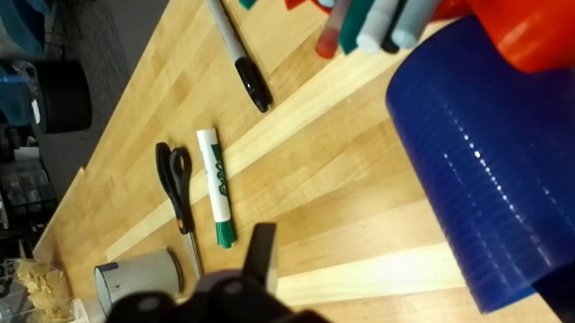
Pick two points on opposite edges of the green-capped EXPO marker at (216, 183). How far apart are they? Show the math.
Actual size ~ 11.8 cm
Edges: (206, 129), (229, 247)
Size in the image = sqrt((229 - 206)**2 + (247 - 129)**2) = 120 px
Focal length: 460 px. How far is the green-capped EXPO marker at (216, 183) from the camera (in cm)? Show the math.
Distance = focal length * actual size / size in the image = 460 * 11.8 / 120 = 45.2 cm
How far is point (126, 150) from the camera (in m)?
0.713
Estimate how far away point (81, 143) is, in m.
4.265
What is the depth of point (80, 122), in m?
4.101
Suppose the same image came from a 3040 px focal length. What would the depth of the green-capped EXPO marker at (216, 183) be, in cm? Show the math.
Distance = focal length * actual size / size in the image = 3040 * 11.8 / 120 = 298.9 cm
